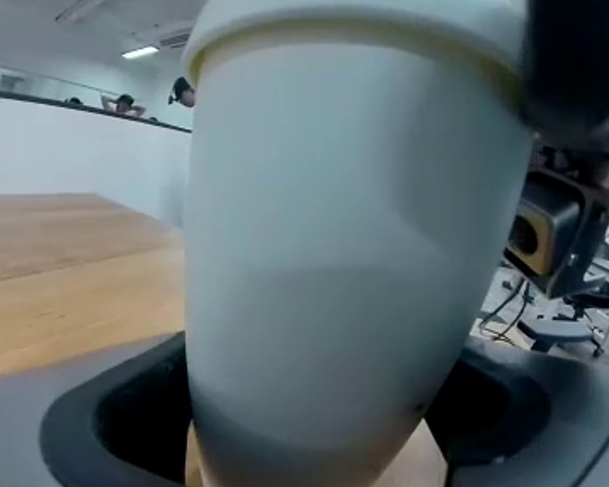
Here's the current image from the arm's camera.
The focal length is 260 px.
1. Next: the white travel cup near column 341, row 254 or the surface at column 143, row 40, which is closer to the camera?
A) the surface at column 143, row 40 B) the white travel cup near column 341, row 254
B
2. How far is the surface at column 148, row 154 from where the picture was taken?
A) 784 mm B) 1223 mm
A
3. How far from the camera would you say the surface at column 169, row 34 is?
A) 2185 mm B) 3789 mm
B
4. What distance is the surface at column 395, row 263 from the camera at?
A) 26 mm B) 46 mm
B
5. If you measured straight from the surface at column 395, row 263 to the white travel cup near column 341, row 254 with a ruler, what would you get (millimetres)?
10 mm
